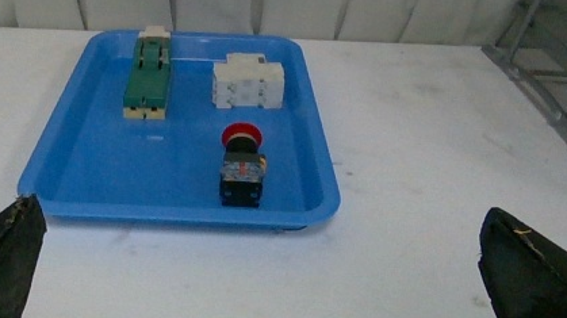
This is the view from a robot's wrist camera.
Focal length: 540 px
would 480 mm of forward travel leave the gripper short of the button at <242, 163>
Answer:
No
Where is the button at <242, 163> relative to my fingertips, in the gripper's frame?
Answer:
Right: 25 mm, then down: 216 mm, then forward: 290 mm
